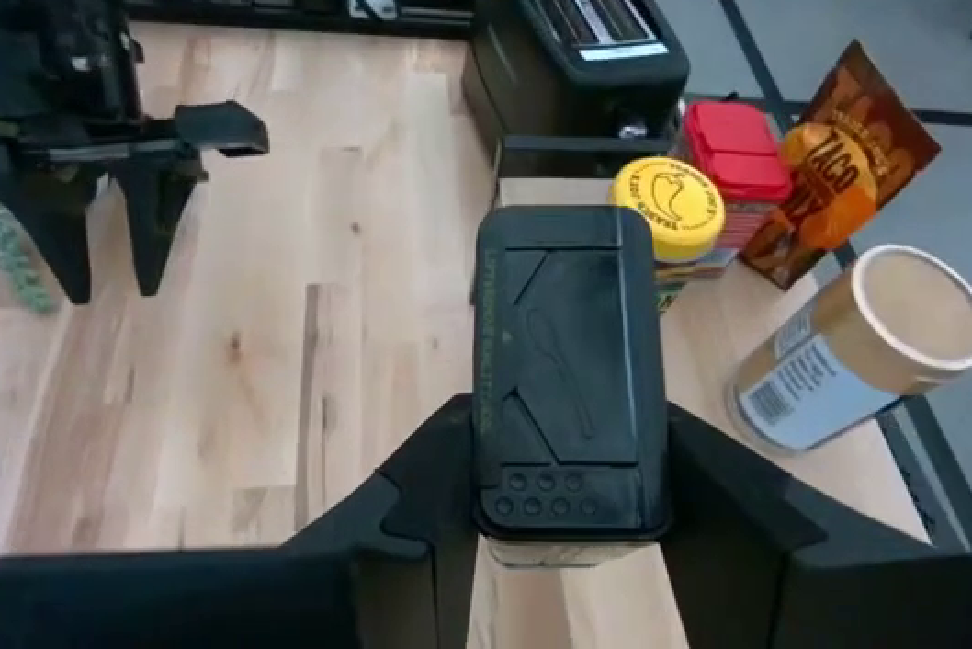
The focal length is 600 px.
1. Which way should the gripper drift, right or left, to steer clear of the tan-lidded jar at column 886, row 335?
Left.
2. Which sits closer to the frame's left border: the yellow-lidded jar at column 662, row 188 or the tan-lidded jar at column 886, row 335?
The yellow-lidded jar.
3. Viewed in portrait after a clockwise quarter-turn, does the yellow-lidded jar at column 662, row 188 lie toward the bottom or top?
Bottom.
